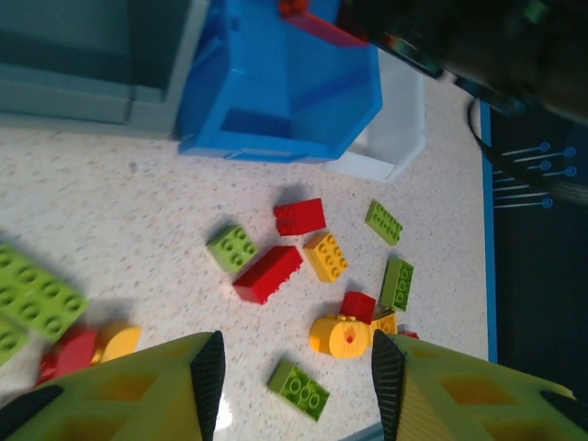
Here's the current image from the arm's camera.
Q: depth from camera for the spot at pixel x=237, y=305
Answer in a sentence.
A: The spot at pixel x=237, y=305 lies at roughly 34 cm from the camera.
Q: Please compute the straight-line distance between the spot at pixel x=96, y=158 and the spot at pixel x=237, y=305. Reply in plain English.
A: Straight-line distance, the spot at pixel x=96, y=158 to the spot at pixel x=237, y=305: 17 cm.
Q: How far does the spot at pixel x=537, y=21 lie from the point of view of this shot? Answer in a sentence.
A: The estimated depth of the spot at pixel x=537, y=21 from the camera is 14 cm.
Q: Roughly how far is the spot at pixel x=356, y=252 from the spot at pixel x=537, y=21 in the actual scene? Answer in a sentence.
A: The Euclidean distance from the spot at pixel x=356, y=252 to the spot at pixel x=537, y=21 measures 33 cm.
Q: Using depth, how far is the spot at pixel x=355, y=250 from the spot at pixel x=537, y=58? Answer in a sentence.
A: The estimated distance from the spot at pixel x=537, y=58 to the spot at pixel x=355, y=250 is 32 cm.
